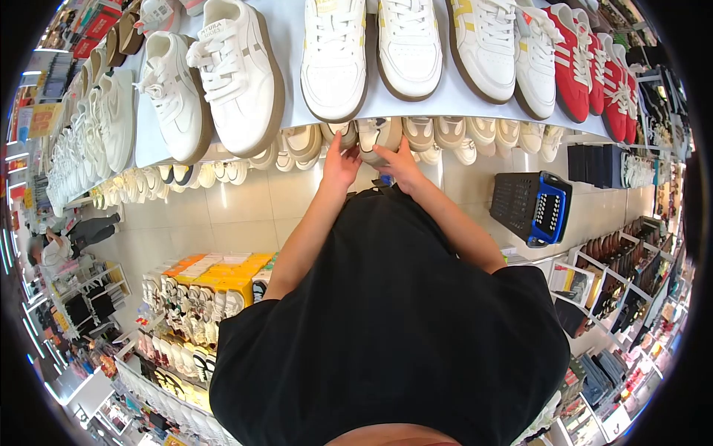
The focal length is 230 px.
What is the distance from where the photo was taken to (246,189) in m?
1.517

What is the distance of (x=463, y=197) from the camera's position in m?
1.443

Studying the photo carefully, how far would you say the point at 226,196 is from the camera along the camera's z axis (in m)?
1.556

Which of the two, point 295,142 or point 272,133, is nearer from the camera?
point 272,133

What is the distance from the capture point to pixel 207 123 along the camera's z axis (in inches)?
10.35

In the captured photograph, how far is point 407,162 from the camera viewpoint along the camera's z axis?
18.96 inches

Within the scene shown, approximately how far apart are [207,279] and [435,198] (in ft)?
4.572

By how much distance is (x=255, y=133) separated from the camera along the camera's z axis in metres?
0.245

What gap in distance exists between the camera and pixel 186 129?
9.40 inches

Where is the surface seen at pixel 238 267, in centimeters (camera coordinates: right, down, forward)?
(-72.9, 37.8, 134.6)

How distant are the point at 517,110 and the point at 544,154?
18.19 inches

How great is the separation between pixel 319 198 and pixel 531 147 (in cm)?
64.9

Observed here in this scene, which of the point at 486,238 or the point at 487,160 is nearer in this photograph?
the point at 486,238

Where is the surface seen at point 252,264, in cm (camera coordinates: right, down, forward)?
(-64.5, 36.3, 139.3)

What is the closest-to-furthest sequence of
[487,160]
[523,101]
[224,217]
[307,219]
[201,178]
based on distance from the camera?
[523,101]
[307,219]
[201,178]
[487,160]
[224,217]

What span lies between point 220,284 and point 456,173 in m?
1.639

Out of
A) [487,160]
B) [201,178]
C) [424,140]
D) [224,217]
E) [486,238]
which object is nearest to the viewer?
[486,238]

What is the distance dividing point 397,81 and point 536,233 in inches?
41.85

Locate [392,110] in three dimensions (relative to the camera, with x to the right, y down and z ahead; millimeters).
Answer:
(53, -126, 271)

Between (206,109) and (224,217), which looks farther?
(224,217)

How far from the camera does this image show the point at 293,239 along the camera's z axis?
1.513 feet

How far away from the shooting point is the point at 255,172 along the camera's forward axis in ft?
4.861

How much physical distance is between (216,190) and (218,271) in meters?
0.642
